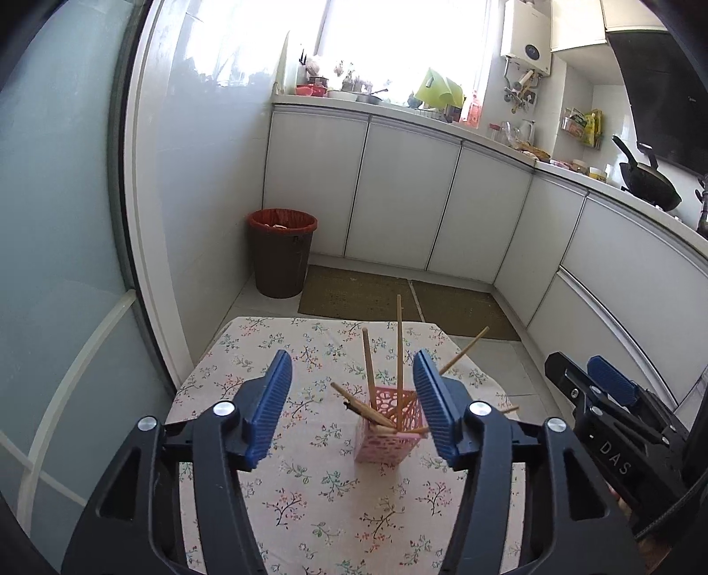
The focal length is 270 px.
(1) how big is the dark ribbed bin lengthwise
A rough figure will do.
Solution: approx. 0.37 m
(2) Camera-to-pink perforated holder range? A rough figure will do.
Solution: approx. 0.30 m
